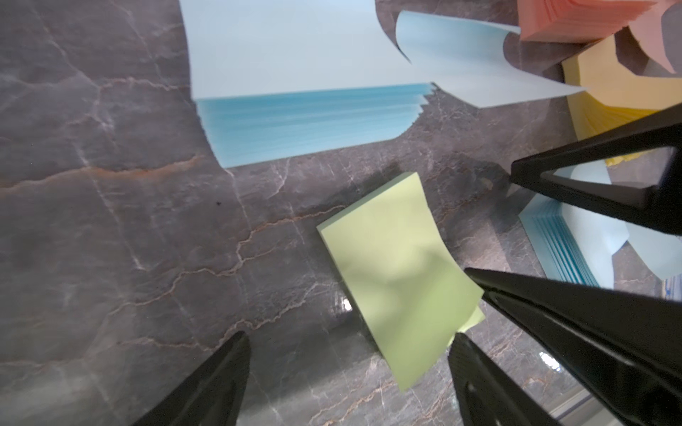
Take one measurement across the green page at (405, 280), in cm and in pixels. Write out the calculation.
Physical span ≈ 4.9 cm
Opposite edges: (358, 307), (451, 255)
Apparent span = √((451 − 358)² + (307 − 255)²) = 107 px
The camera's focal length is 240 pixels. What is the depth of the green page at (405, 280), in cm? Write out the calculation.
Depth = focal length × physical span / apparent span = 240 × 4.9 / 107 = 11.0 cm
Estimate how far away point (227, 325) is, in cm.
9.5
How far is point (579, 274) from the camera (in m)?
0.15
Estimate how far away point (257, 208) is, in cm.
9.7
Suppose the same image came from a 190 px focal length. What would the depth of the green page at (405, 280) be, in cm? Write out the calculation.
Depth = focal length × physical span / apparent span = 190 × 4.9 / 107 = 8.7 cm
